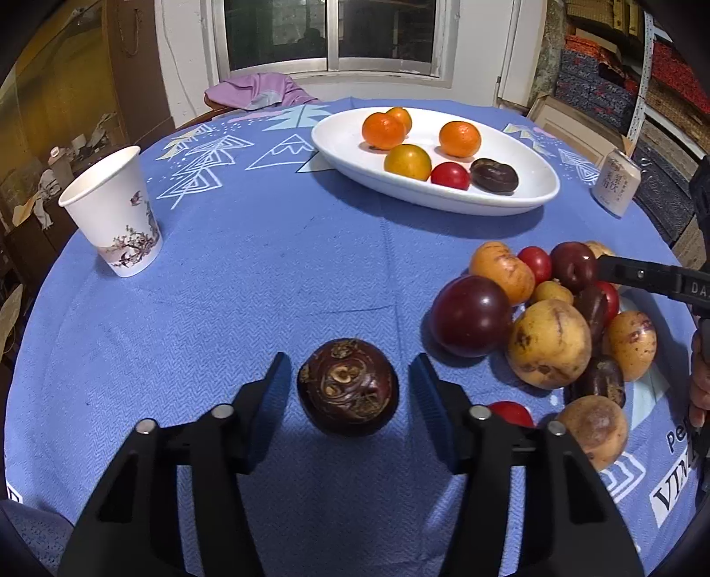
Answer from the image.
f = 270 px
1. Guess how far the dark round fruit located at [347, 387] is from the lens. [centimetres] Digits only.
9.4
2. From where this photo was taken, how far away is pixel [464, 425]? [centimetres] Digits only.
7.0
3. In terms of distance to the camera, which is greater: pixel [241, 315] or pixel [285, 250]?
pixel [285, 250]
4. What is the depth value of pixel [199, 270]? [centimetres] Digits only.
16.3
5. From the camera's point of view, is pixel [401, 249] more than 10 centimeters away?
yes
